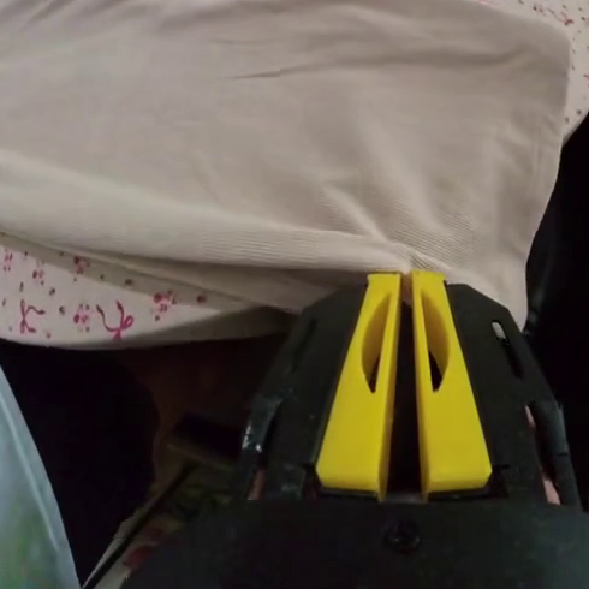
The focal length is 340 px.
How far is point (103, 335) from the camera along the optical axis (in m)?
0.21

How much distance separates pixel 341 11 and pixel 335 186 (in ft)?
0.49

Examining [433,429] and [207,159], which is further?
[207,159]

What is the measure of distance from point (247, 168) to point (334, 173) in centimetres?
5.4

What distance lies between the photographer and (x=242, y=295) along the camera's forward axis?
0.625 ft

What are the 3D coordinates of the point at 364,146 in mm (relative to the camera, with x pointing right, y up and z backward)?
(39, 89, -186)

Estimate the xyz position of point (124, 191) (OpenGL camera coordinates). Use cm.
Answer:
(-11.2, 6.2, -20.2)

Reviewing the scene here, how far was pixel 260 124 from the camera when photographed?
19.9 centimetres

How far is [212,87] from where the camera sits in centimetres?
20.7

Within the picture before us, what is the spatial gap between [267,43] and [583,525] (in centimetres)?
28.7

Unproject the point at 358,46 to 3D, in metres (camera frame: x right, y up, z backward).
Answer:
(0.034, 0.173, -0.193)

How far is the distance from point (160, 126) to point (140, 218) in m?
0.07

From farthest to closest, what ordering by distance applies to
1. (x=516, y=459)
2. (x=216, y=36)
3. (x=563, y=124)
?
(x=216, y=36)
(x=563, y=124)
(x=516, y=459)

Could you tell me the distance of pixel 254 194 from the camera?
19.7cm

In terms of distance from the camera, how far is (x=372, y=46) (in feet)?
0.63

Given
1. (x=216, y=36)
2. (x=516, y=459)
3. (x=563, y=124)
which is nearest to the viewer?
(x=516, y=459)

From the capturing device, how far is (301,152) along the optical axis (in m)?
0.19

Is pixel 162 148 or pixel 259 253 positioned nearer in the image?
pixel 259 253

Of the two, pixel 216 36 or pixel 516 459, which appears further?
pixel 216 36

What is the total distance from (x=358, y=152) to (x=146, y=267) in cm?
14.5

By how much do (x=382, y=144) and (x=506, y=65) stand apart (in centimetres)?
11.7

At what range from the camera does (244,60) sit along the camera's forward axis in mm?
205

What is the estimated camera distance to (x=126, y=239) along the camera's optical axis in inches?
7.37
